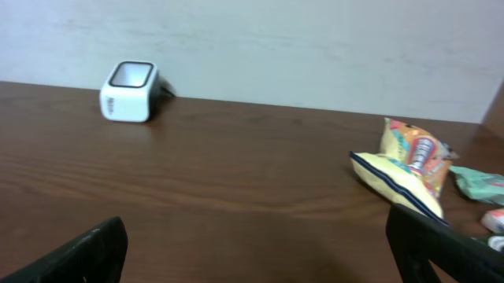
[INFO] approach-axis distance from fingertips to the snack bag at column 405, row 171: 0.216 metres
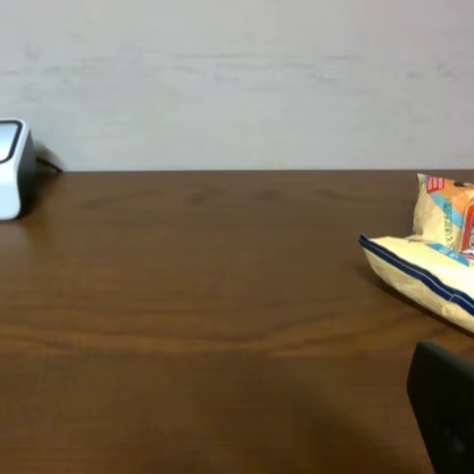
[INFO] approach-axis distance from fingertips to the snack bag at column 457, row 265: 0.215 metres
